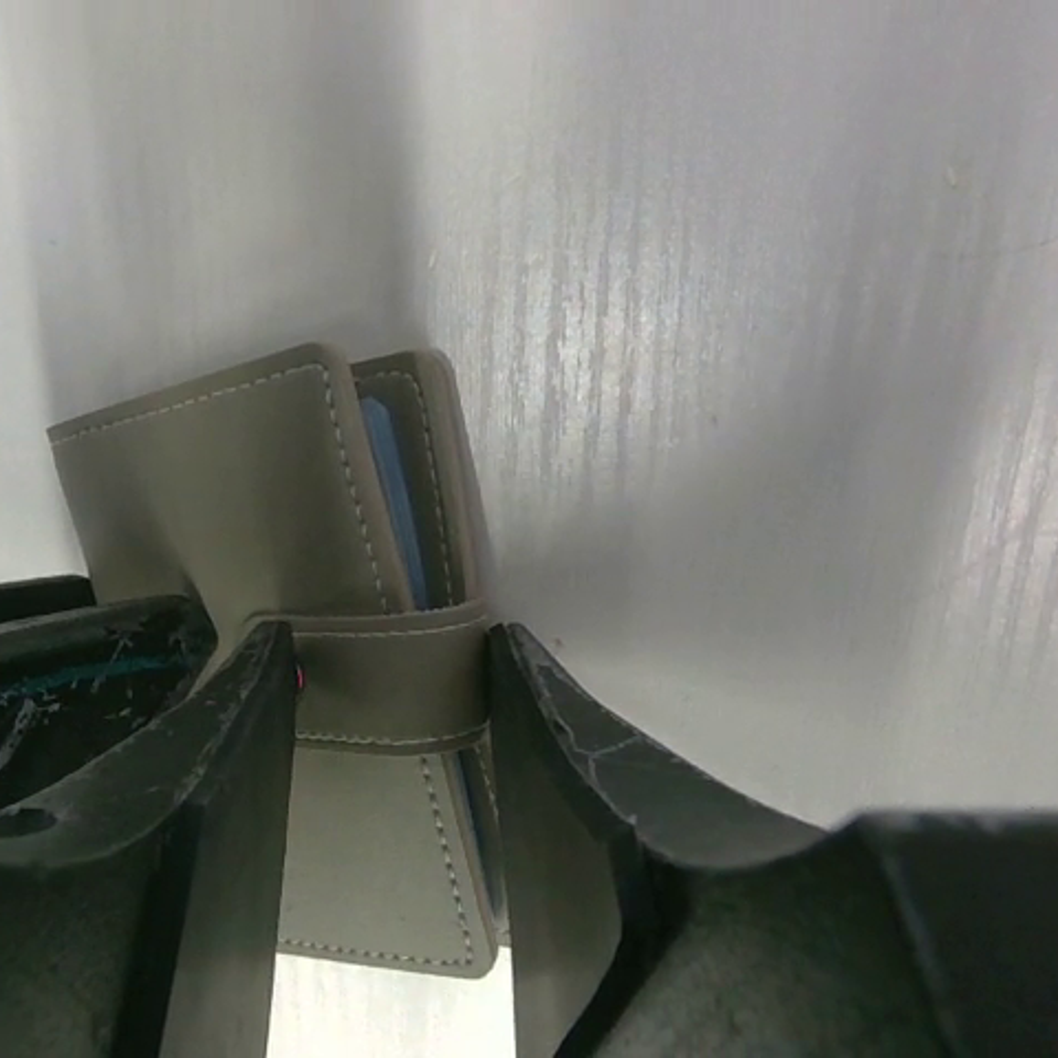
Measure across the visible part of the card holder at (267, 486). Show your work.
Actual size ≈ 10.2 cm
Edges: (239, 366), (403, 967)
Size in pixels = √((403 − 239)² + (967 − 366)²) = 623 px
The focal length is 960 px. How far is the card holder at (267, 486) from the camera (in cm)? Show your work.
Depth = focal length × actual size ÷ size in pixels = 960 × 10.2 ÷ 623 = 15.7 cm
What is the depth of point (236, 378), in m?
0.148
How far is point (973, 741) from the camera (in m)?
0.125
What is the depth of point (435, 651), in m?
0.140
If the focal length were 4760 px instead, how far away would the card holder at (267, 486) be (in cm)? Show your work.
Depth = focal length × actual size ÷ size in pixels = 4760 × 10.2 ÷ 623 = 77.9 cm
